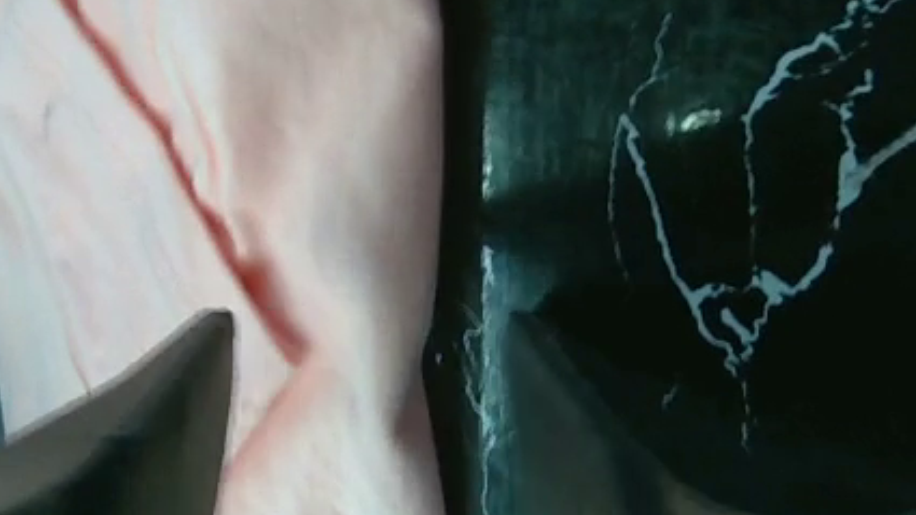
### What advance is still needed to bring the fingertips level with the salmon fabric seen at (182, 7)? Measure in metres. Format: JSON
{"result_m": 0.057}

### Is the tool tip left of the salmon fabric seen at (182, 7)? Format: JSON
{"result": false}

